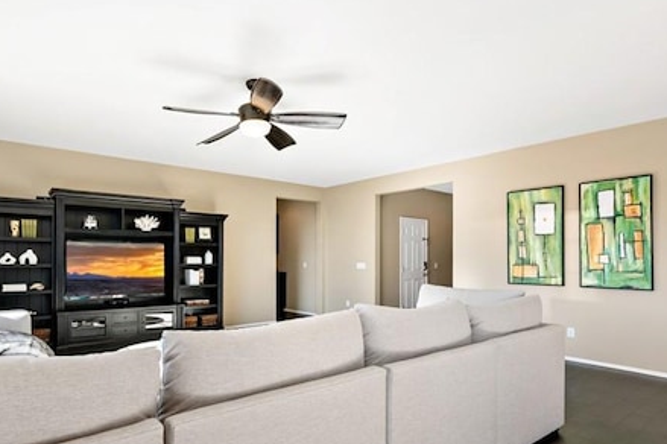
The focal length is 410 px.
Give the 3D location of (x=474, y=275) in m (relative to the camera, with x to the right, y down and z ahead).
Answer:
(1.85, 0.76, 5.78)

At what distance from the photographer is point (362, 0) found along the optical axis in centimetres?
235

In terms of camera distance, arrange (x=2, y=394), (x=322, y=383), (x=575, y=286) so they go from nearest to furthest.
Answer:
(x=2, y=394)
(x=322, y=383)
(x=575, y=286)

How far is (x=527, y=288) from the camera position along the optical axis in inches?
209

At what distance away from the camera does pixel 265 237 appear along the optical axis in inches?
271

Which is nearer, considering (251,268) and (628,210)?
(628,210)

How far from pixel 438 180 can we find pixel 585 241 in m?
2.00

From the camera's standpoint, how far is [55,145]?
4.69 metres

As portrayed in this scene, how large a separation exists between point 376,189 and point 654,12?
14.7ft

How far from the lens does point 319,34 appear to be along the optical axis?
2.63m

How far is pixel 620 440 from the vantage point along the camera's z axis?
9.04 ft

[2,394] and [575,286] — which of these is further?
[575,286]

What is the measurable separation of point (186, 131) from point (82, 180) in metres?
1.84

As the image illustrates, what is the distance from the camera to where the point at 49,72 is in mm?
2900

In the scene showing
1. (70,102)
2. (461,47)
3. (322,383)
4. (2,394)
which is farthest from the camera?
(70,102)

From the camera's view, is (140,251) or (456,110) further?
(140,251)

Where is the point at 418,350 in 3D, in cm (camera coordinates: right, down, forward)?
(39, 61, 195)

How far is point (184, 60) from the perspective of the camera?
2.84 metres

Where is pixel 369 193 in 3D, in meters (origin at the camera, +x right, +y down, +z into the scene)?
(0.56, -0.44, 7.10)

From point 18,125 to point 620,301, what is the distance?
6580 millimetres

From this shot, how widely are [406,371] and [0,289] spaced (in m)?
4.65

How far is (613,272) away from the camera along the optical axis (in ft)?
15.4

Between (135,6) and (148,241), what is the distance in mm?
3669
